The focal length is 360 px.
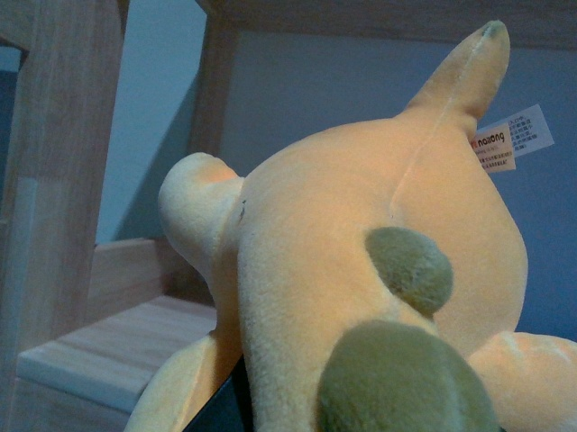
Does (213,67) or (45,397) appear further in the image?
(213,67)

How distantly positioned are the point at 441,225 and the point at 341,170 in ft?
0.136

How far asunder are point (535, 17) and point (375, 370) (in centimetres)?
47.1

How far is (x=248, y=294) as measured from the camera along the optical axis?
0.074 metres

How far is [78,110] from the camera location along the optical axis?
0.269 m

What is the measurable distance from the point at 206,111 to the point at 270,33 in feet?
0.495

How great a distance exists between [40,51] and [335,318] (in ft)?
0.924

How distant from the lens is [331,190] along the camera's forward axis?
3.43 inches

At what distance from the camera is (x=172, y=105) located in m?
0.550

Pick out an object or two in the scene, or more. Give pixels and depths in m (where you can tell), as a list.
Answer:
- white tag (516, 137)
- plush animal (360, 260): 0.070 m
- wooden shelf board (116, 347): 0.295 m

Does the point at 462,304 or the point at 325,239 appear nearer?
the point at 325,239

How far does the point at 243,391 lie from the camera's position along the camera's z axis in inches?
2.63

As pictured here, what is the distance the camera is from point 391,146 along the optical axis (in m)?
0.126

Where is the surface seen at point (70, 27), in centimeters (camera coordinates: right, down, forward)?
(-15.4, -13.6, 25.0)

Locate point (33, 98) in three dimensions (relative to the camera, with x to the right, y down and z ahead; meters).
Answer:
(-0.175, -0.084, 0.244)

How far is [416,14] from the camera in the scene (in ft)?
1.386

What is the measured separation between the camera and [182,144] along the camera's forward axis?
1.622ft

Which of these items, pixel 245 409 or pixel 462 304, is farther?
pixel 462 304
